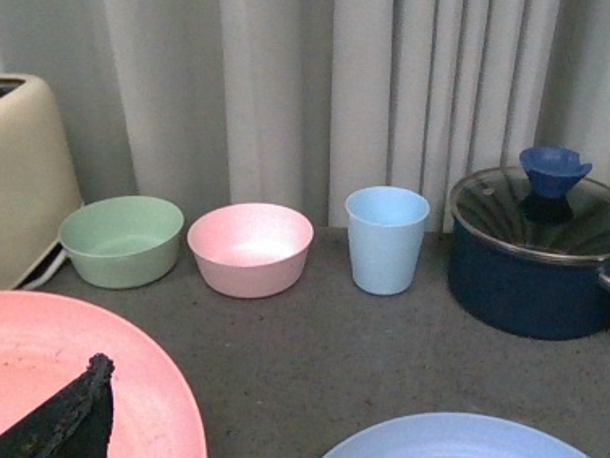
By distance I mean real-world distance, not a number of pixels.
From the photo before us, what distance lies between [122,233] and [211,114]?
155 mm

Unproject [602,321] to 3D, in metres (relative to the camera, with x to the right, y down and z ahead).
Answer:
(0.255, 0.079, 0.541)

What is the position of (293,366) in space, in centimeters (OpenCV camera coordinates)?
(-0.9, 10.9, 51.1)

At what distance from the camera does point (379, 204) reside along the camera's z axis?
0.618m

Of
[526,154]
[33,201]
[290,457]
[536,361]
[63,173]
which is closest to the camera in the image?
[290,457]

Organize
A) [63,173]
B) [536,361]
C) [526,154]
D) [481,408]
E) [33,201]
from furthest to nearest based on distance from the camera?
1. [63,173]
2. [33,201]
3. [526,154]
4. [536,361]
5. [481,408]

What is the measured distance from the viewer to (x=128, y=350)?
0.345 metres

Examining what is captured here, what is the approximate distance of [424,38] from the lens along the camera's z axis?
0.591m

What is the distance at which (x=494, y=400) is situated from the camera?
480mm

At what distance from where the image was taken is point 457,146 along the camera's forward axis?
0.650 metres

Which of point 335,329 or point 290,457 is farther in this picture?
point 335,329

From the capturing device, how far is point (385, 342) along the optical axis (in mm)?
538

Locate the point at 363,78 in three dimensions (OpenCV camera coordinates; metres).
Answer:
(0.056, -0.143, 0.616)

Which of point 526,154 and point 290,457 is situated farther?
point 526,154

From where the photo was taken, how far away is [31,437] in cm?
8.0

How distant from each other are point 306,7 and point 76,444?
58.2 cm

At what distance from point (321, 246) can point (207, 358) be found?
197 mm

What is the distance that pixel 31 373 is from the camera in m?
0.357

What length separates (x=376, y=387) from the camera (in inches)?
19.35

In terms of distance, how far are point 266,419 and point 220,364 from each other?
0.232ft

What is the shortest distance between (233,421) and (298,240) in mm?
212

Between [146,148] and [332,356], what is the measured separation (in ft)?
1.018

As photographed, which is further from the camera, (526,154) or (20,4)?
(20,4)
